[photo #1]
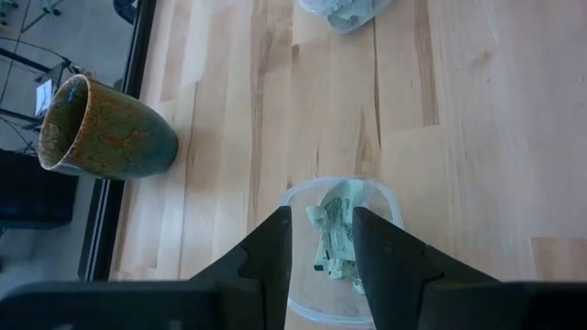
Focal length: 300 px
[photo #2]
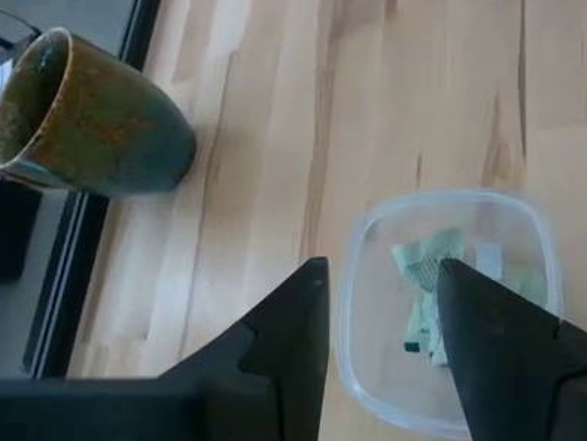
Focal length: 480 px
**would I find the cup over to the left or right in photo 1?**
left

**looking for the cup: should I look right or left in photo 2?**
left

